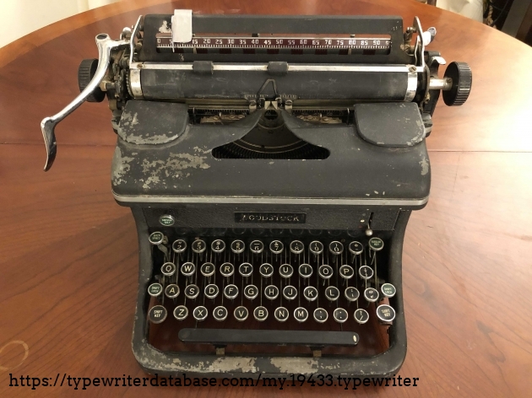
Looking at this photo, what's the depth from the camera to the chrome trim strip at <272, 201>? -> 664mm.
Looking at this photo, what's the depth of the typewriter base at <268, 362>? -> 697mm.
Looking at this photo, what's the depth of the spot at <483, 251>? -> 806mm.
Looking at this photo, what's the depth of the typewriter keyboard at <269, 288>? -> 714mm.
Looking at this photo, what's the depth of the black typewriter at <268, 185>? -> 660mm.
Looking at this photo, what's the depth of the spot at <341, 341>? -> 698mm.
